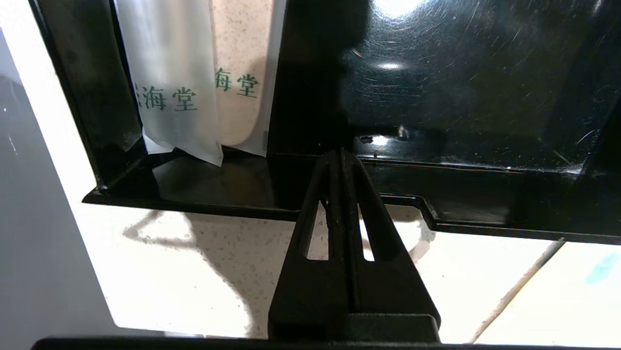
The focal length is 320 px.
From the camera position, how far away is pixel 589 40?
0.136m

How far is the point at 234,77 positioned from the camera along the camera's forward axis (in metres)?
0.155

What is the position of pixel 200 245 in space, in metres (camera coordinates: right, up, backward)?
(-0.066, -0.039, -0.184)

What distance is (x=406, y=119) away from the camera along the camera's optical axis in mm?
155

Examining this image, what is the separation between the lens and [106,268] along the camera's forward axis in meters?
0.206

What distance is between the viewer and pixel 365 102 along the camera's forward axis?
6.03 inches

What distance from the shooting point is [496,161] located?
0.163 metres

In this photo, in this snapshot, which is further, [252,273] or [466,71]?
[252,273]

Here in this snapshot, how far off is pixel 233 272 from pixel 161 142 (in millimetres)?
87

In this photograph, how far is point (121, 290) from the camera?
216 mm

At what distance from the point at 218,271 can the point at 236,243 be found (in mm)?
28

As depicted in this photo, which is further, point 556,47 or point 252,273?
point 252,273

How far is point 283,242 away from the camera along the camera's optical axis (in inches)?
6.87

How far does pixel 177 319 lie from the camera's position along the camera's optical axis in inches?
8.80

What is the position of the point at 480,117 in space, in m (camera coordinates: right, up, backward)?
(0.082, 0.030, -0.153)

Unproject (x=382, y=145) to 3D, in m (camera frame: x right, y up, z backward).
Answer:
(0.037, 0.017, -0.164)

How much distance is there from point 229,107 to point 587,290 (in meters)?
0.215

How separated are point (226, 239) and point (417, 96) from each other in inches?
4.96

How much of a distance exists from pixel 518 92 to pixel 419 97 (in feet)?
0.150

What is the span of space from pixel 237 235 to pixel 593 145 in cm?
18.7
